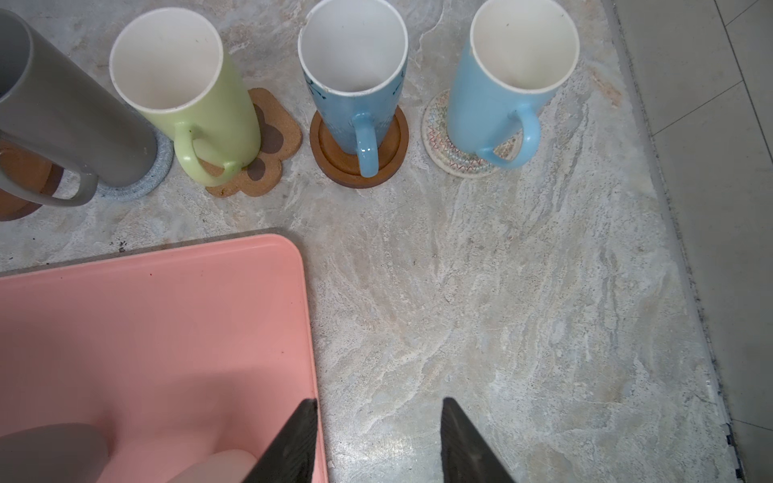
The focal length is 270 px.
Estimate how far from the lens the dark grey mug near (x=63, y=118) is. -> about 0.217m
the light green cup how wide -> about 0.073m
Quick one: depth of the blue-grey coaster near (x=133, y=192)? -> about 0.293m
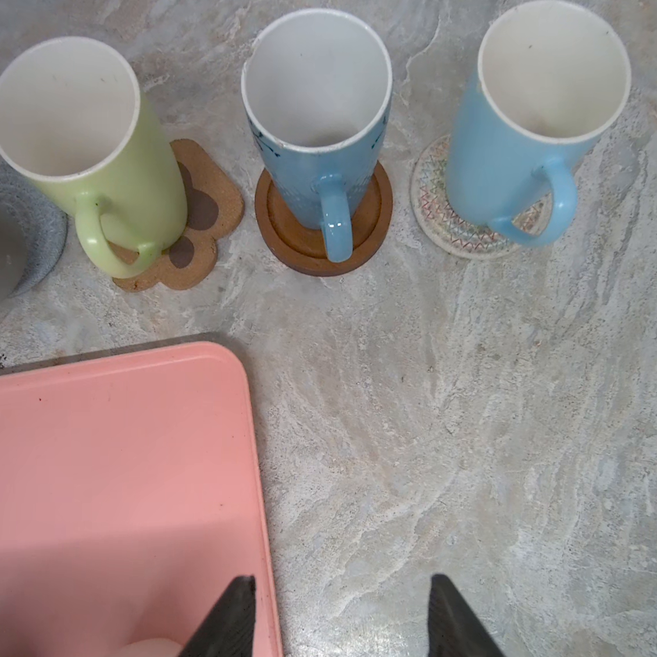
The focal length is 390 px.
Estimate how far from the lens the blue cup near (x=547, y=90) is. -> about 0.254m
the green cup near (x=75, y=129) how wide -> about 0.072m
Quick one: depth of the beige coaster near (x=214, y=199)? -> about 0.316m
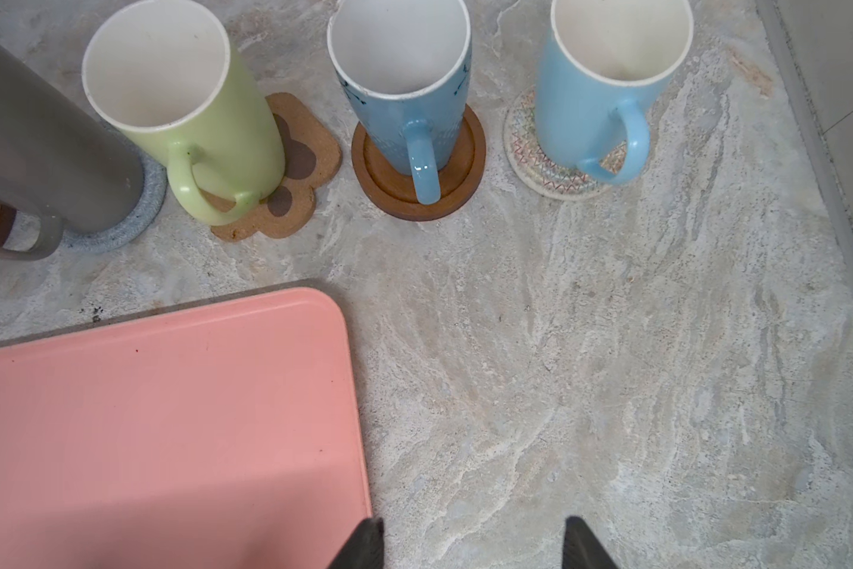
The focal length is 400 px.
Estimate how far from the lens the blue-grey coaster near (x=100, y=242) is. -> about 0.316m
Quick one: depth of the plain blue cup near (x=616, y=48)? -> about 0.282m
